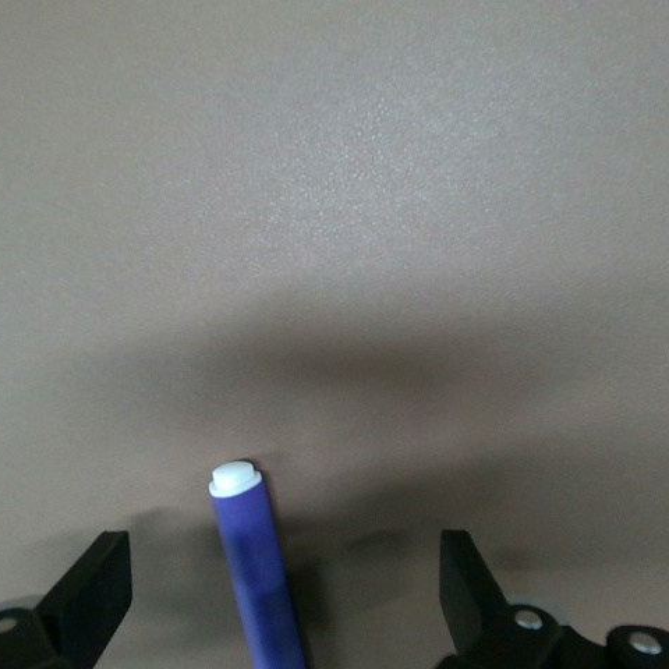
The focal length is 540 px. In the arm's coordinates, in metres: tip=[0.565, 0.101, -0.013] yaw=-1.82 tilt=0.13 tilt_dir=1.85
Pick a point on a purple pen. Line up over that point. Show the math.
Purple pen: at (255, 569)
Where the gripper would land: (285, 544)
Error right in the image ≈ -0.006 m
Error up in the image ≈ -0.001 m
Image right, in the arm's axes = (cos(yaw), sin(yaw)) = (cos(-1.82), sin(-1.82)) = (-0.247, -0.969)
Image up, in the arm's axes = (-sin(yaw), cos(yaw)) = (0.969, -0.247)
Move = error right · image right + error up · image up = -0.006 · (-0.247, -0.969) + (-0.001) · (0.969, -0.247) = (0.001, 0.006) m
New position = tip + move = (0.565, 0.101) + (0.001, 0.006) = (0.566, 0.107) m
Distance to move = √(0.001² + 0.006²) = 0.006 m
Already lined up (within 0.02 m)? 0.006 < 0.02, so yes
